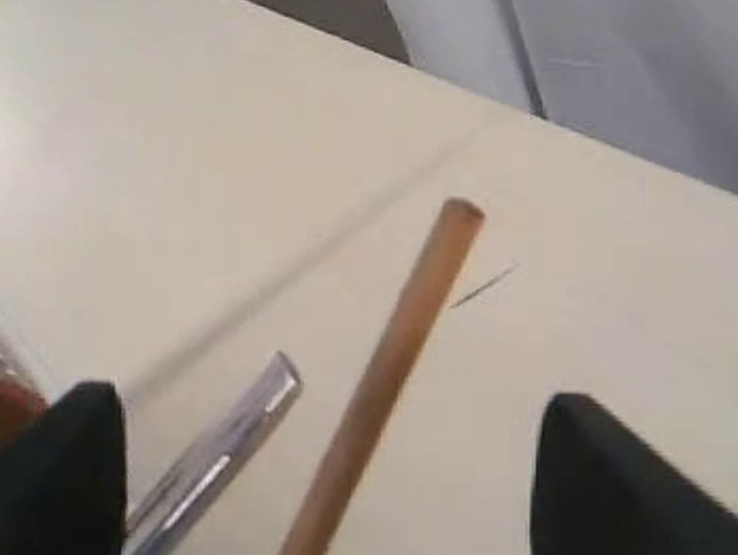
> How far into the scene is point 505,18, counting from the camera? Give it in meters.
0.899 meters
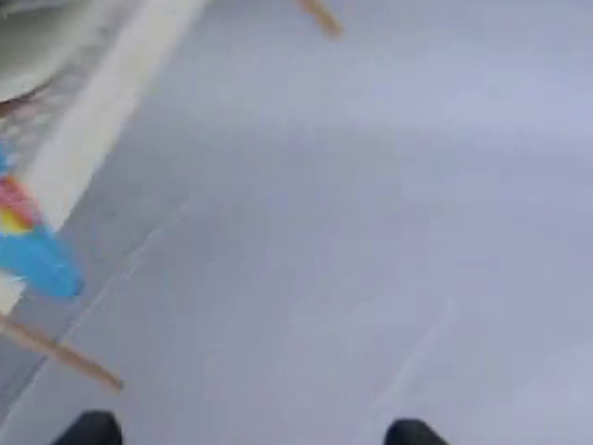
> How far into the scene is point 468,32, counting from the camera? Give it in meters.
0.873 meters
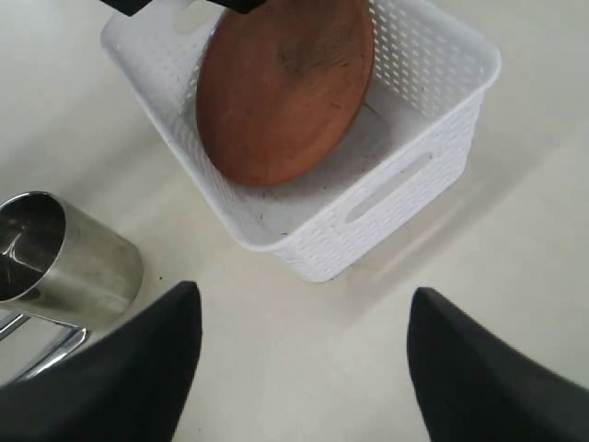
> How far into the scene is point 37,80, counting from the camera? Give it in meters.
0.451 meters
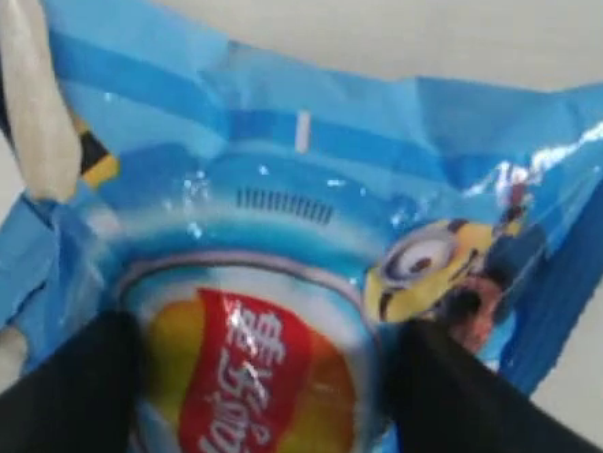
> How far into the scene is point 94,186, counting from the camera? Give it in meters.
0.094 meters
